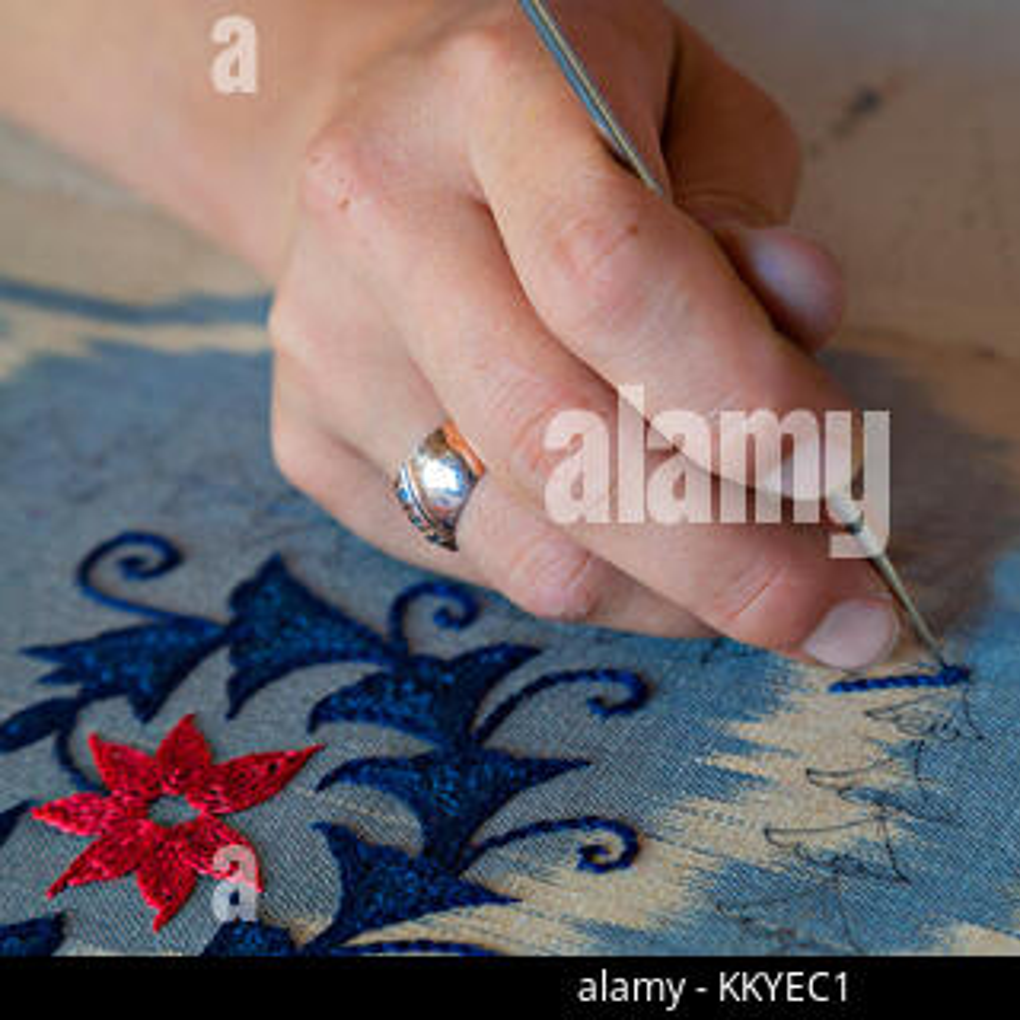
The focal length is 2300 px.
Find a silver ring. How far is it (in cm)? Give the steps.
Pixel: (438, 486)
Edge pixels: (431, 540), (447, 422)
Size in the image = √((447 - 431)² + (540 - 422)²) = 119 px
Real size ≈ 1.7 cm
Distance = focal length · real size / size in the image = 2300 · 1.7 / 119 = 32.9 cm
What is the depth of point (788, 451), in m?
0.30
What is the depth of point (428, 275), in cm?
31.3
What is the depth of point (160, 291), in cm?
42.1
